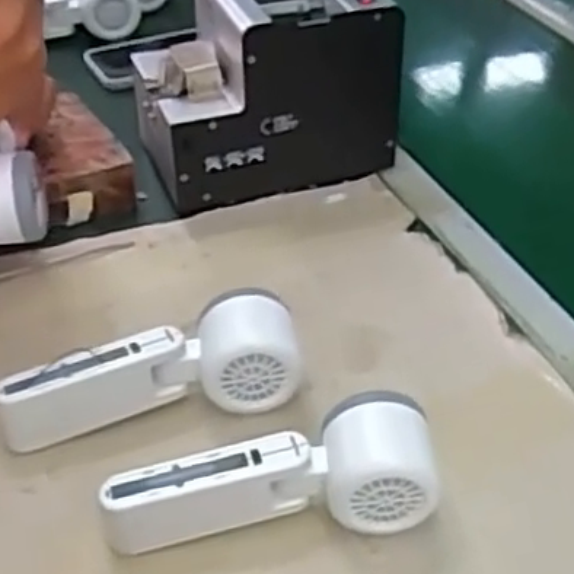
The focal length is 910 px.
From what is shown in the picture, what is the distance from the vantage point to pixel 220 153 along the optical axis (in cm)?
66.6

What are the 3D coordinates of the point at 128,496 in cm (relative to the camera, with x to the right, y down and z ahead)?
(-7.4, 10.0, 44.9)

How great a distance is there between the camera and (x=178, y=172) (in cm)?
66.9

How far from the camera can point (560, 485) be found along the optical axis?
1.603 feet

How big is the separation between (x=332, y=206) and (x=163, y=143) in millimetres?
133

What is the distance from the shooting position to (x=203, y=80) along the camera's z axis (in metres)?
0.67

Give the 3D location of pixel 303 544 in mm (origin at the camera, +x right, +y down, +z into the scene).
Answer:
(9, 132, 473)

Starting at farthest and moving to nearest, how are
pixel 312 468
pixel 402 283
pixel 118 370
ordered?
pixel 402 283 > pixel 118 370 > pixel 312 468

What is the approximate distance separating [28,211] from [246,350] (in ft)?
0.62

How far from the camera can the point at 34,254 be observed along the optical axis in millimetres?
647

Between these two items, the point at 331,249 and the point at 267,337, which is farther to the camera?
the point at 331,249

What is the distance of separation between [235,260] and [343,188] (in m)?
0.12

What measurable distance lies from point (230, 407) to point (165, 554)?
9.6 cm

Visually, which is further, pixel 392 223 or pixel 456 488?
pixel 392 223

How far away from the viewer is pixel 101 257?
2.115ft

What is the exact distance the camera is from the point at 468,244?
0.67m

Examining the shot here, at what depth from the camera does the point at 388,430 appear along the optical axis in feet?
1.50

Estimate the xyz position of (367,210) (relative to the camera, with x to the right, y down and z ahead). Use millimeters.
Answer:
(63, -58, 694)

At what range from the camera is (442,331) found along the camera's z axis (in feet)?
1.92

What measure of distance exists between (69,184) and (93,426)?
21.8cm

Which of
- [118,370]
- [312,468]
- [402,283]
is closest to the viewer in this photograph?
[312,468]

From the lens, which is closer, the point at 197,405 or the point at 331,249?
the point at 197,405

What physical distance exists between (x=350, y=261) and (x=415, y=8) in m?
0.93
